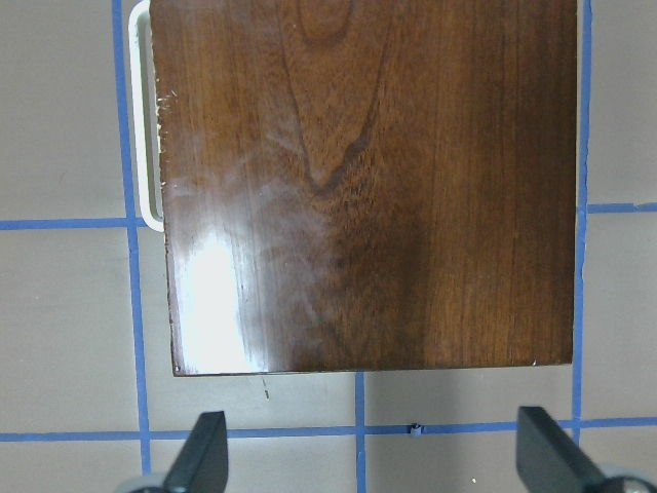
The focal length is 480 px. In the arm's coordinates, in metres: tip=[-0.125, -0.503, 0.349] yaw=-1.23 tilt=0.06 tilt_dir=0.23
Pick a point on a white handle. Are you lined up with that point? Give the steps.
White handle: at (140, 20)
Going straight down, the gripper lands at: (350, 324)
Error right in the image ≈ -0.159 m
Error up in the image ≈ 0.231 m
Image right, in the arm's axes = (cos(yaw), sin(yaw)) = (cos(-1.23), sin(-1.23)) = (0.334, -0.942)
Image up, in the arm's axes = (-sin(yaw), cos(yaw)) = (0.942, 0.334)
Move = error right · image right + error up · image up = -0.159 · (0.334, -0.942) + 0.231 · (0.942, 0.334) = (0.164, 0.227) m
Goal = tip + move = (-0.125, -0.503) + (0.164, 0.227) = (0.039, -0.276) m
Length of the move = √(0.164² + 0.227²) = 0.280 m
Lined up (within 0.02 m)? 0.280 ≥ 0.02, so no
